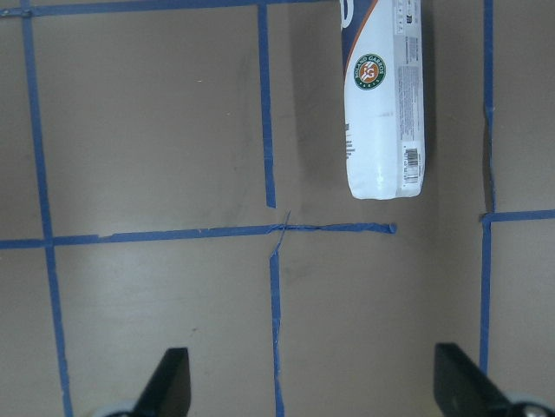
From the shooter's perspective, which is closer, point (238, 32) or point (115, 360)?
point (238, 32)

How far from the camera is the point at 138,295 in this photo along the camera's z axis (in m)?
0.446

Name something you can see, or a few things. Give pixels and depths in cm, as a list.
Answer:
- tennis ball bucket [386, 105]: 35.8 cm

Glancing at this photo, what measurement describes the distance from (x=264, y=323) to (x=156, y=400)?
1.147 ft

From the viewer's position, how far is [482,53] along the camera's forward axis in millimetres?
424

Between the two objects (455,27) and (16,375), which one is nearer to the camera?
(455,27)

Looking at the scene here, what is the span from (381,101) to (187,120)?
0.199 meters

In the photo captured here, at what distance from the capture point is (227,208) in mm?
437

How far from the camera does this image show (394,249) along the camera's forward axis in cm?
44.6

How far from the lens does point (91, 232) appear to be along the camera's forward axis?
43.7 centimetres

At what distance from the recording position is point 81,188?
0.431 meters

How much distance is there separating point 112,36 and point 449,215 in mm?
405

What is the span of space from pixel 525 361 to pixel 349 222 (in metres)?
0.264

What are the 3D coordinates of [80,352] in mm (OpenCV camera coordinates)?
(-223, 160, 451)

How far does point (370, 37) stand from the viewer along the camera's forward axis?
0.354 meters

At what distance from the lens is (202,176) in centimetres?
43.3

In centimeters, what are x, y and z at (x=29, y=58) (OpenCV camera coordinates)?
(-25.9, -15.7, 41.5)
